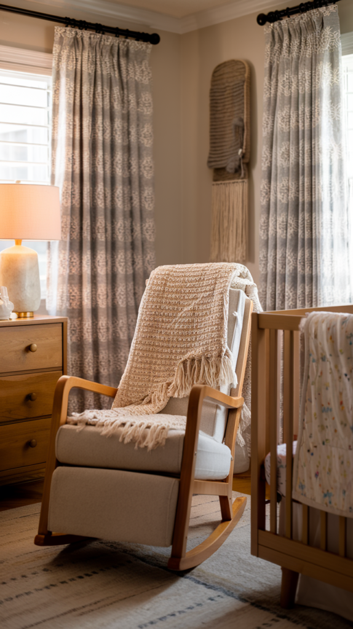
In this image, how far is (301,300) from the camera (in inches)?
120

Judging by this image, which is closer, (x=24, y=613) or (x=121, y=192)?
(x=24, y=613)

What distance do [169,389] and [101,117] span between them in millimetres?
1689

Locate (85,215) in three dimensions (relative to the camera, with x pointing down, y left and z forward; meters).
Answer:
(-0.52, 0.48, 3.30)

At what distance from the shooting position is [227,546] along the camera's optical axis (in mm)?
2191

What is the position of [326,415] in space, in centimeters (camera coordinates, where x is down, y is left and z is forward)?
(26, -39, 160)

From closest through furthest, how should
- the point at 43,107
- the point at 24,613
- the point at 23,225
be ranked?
the point at 24,613
the point at 23,225
the point at 43,107

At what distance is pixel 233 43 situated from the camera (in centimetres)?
351

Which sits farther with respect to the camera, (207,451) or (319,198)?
(319,198)

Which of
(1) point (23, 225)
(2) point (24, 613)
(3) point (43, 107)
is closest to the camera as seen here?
(2) point (24, 613)

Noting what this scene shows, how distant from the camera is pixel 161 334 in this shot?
2502 millimetres

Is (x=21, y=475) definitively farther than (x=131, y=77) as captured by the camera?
No

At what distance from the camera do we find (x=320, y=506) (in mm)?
1623

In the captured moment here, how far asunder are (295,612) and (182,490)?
0.46 meters

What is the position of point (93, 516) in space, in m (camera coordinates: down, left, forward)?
(0.64, 0.26, 1.96)

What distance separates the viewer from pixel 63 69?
3.17 m

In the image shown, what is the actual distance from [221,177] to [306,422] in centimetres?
225

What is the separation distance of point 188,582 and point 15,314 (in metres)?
1.48

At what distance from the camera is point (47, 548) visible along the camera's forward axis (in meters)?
2.20

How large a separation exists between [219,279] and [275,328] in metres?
0.67

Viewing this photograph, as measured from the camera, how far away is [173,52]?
3801 millimetres

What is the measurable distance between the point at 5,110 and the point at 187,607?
98.9 inches

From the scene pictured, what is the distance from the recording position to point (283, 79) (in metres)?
3.08
